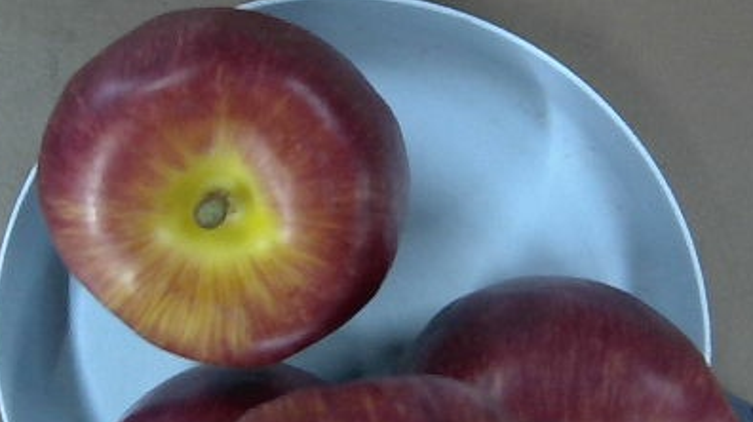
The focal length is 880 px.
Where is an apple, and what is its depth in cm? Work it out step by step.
Pixel: (223, 170)
Edge pixels: (104, 49), (349, 318)
Apparent span = sqrt((349 - 104)^2 + (318 - 49)^2) = 364 px
Real span ≈ 7.5 cm
Depth = focal length * real span / apparent span = 880 * 7.5 / 364 = 18.1 cm
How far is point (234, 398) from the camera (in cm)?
20.6
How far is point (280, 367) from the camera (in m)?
0.222
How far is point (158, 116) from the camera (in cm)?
17.0
